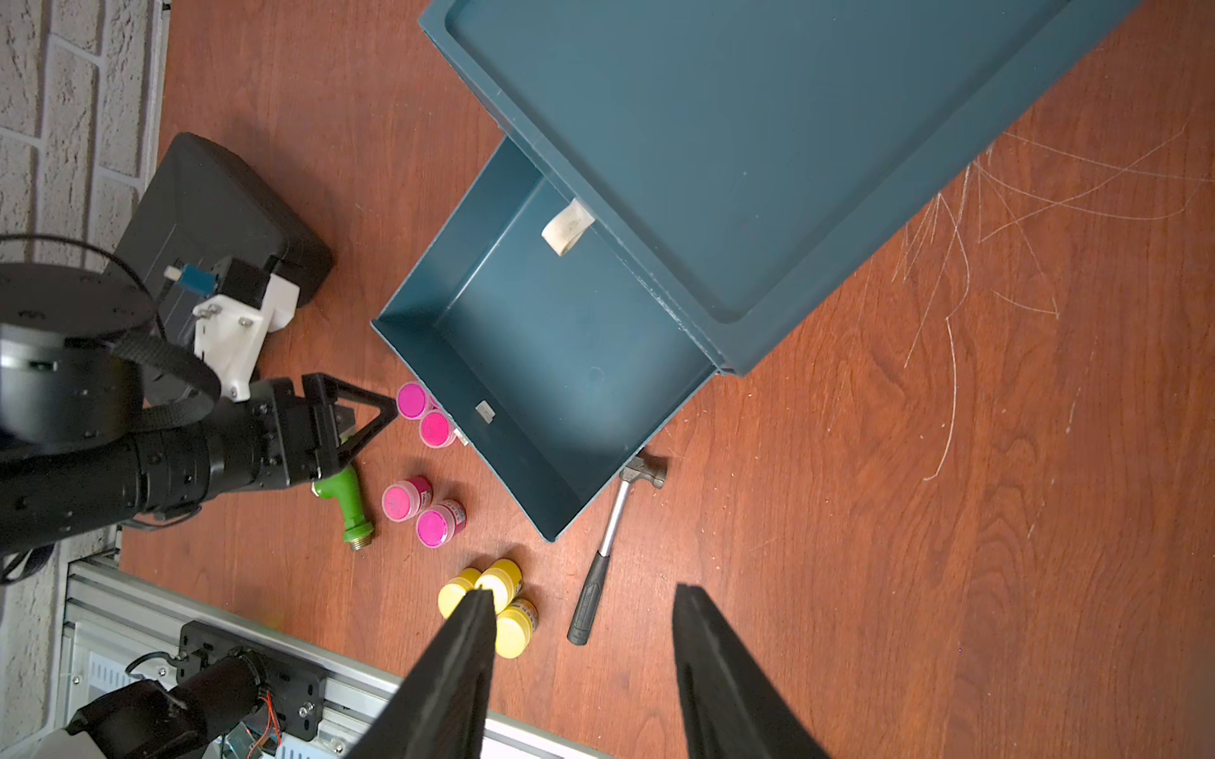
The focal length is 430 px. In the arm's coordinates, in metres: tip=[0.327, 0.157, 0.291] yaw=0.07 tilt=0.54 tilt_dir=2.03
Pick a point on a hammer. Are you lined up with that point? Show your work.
Hammer: pixel (647, 470)
Spot straight below the gripper: (660, 445)
Gap right in the image ≈ -0.010 m
Gap up in the image ≈ -0.018 m
Image right, in the arm's axes = (cos(yaw), sin(yaw)) = (cos(0.07), sin(0.07)) = (0.998, 0.070)
Image up, in the arm's axes = (-sin(yaw), cos(yaw)) = (-0.070, 0.998)
Move = gap right * image right + gap up * image up = -0.010 * (0.998, 0.070) + (-0.018) * (-0.070, 0.998) = (-0.009, -0.019) m
Target = tip + move = (0.327, 0.157) + (-0.009, -0.019) = (0.318, 0.138) m
Length of the move = sqrt((-0.009)^2 + (-0.019)^2) = 0.021 m
Lined up (within 0.02 m)? 0.021 >= 0.02, so no
